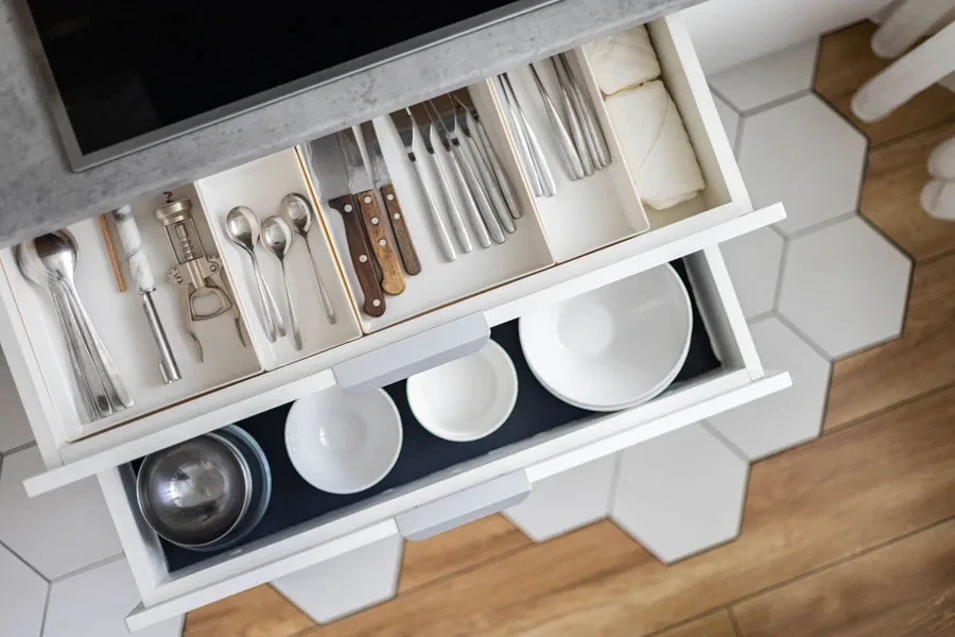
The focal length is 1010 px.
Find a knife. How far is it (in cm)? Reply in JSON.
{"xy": [349, 211], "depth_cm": 107.8}
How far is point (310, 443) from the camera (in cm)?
119.0
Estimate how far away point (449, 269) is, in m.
1.090
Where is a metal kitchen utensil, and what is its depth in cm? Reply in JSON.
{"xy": [64, 273], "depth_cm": 104.8}
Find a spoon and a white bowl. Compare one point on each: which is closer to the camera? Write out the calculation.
Spoon: pixel (247, 242), depth ≈ 105.9 cm
White bowl: pixel (612, 342), depth ≈ 119.0 cm
Depths: 105.9 < 119.0
Answer: spoon
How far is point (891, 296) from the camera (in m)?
1.496
